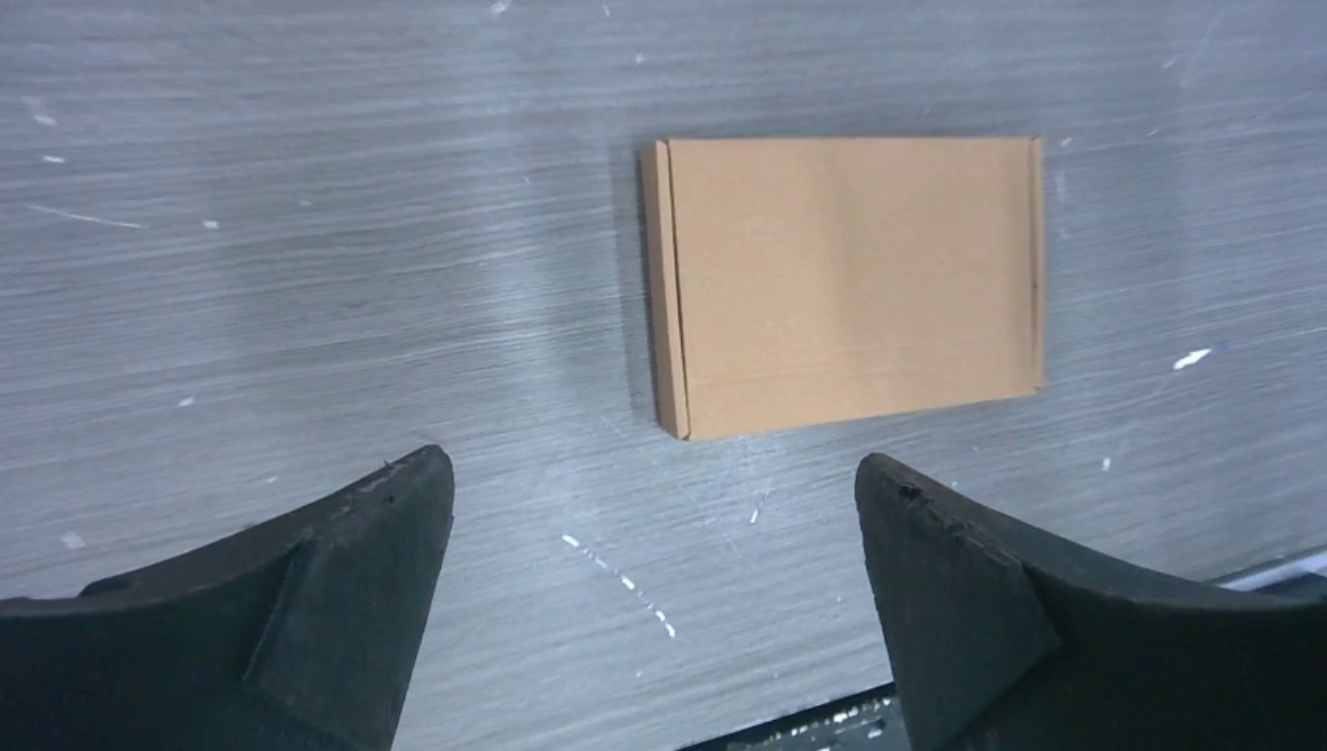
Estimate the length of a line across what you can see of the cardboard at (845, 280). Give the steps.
Physical size ≈ 12.9 cm
Opposite edges: (840, 140), (851, 419)
Apparent size = √((851 − 840)² + (419 − 140)²) = 279 px
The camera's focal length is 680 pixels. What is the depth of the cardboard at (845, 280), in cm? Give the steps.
Depth = focal length × physical size ÷ apparent size = 680 × 12.9 ÷ 279 = 31.4 cm
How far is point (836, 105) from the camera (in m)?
0.339
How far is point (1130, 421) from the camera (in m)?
0.413
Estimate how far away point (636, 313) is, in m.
0.322
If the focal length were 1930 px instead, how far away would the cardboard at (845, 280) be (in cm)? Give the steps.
Depth = focal length × physical size ÷ apparent size = 1930 × 12.9 ÷ 279 = 89.2 cm
